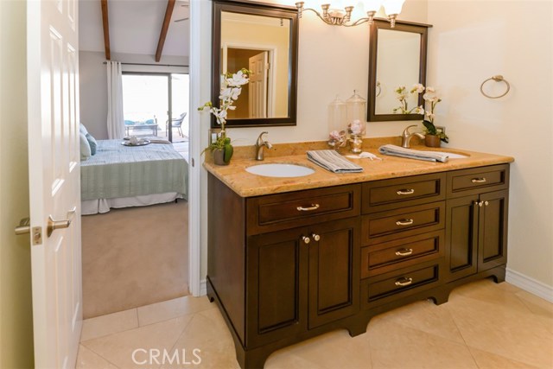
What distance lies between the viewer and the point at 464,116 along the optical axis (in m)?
2.78

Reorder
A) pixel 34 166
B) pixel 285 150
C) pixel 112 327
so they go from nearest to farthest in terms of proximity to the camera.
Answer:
pixel 34 166
pixel 112 327
pixel 285 150

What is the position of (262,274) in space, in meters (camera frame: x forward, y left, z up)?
(1.71, 0.07, -0.41)

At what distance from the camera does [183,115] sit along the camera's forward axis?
366 inches

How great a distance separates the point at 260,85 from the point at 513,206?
1.91 m

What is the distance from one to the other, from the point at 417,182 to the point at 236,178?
103 centimetres

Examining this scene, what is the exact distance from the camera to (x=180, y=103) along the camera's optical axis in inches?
360

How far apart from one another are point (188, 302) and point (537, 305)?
2.20 metres

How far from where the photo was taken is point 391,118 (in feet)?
9.39

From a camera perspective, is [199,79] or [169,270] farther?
[169,270]

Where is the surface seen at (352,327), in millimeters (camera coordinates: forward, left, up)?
(2023, -416, -776)

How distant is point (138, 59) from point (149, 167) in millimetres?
4721

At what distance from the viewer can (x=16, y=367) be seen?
1241 millimetres

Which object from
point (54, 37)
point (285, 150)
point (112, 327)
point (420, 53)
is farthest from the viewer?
point (420, 53)

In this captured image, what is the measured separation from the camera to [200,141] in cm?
227

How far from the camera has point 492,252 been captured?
255cm

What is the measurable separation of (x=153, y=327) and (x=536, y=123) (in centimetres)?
264

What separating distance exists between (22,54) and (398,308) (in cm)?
225

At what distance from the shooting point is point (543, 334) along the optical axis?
205 centimetres

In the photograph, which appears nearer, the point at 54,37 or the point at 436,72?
the point at 54,37

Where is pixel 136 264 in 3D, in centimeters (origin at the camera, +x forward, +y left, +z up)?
(291, 109, -63)

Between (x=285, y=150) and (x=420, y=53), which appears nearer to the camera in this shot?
(x=285, y=150)

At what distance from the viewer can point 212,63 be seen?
2.19 meters
